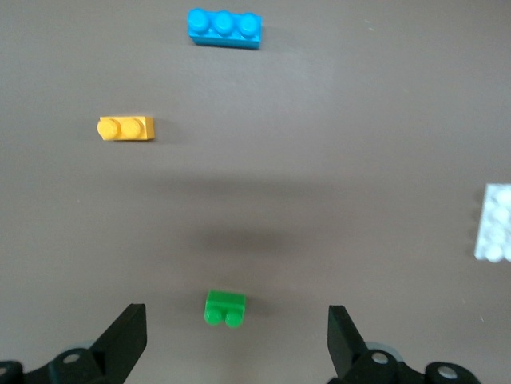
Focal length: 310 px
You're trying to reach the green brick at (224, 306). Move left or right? From what I can see, left.
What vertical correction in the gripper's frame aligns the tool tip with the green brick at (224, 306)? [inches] Move 5.8 inches down.
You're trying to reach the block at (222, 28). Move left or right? From what I can see, left.
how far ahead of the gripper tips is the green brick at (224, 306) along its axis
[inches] The green brick at (224, 306): 12.8 inches.
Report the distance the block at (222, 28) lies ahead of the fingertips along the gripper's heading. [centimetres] Approximately 24.8 centimetres.
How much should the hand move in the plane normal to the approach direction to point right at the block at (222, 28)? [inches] It's 1.4 inches left and 9.9 inches up.
